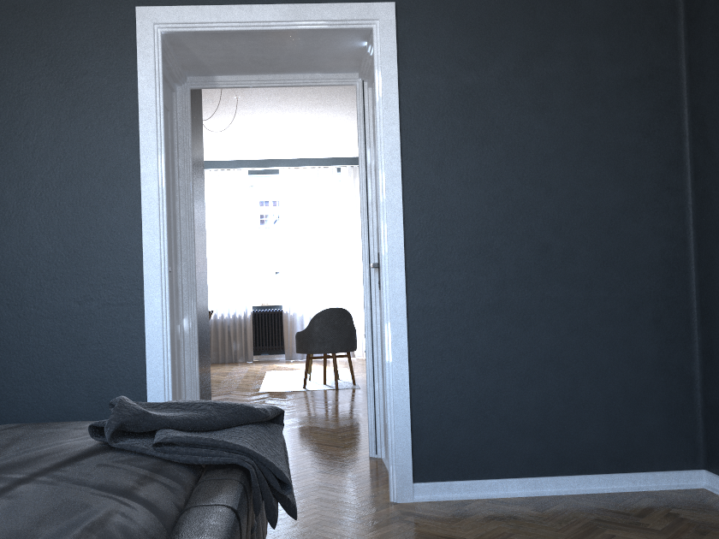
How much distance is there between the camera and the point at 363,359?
10.6m

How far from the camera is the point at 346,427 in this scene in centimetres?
536

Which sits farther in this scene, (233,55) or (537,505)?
(233,55)

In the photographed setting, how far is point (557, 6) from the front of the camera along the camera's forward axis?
11.8 ft

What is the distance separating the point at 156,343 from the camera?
3.35 meters

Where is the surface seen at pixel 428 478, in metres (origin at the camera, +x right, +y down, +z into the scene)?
(0.31, 0.95, 3.46)

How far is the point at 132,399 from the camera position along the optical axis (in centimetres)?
336

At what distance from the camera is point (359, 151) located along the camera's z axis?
444 centimetres

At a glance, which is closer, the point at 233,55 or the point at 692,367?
the point at 692,367

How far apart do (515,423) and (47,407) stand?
2115 mm

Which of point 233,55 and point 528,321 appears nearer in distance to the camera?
point 528,321

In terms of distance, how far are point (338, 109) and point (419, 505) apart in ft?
19.2

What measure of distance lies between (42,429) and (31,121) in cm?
184

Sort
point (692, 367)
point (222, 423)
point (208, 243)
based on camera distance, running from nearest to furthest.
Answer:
1. point (222, 423)
2. point (692, 367)
3. point (208, 243)

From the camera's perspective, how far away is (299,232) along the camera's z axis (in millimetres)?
10905

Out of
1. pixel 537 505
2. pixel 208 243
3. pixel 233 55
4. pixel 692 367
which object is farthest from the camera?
pixel 208 243

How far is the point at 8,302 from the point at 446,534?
2.13m

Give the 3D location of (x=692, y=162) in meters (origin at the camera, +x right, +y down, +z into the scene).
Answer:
(1.55, -0.50, 3.60)

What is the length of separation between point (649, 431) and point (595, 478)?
34 centimetres

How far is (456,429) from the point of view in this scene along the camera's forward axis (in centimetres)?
348

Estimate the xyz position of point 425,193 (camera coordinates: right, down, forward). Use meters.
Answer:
(0.30, -0.35, 3.50)

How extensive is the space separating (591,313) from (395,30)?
5.20 ft

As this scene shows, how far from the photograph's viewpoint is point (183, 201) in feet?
14.1
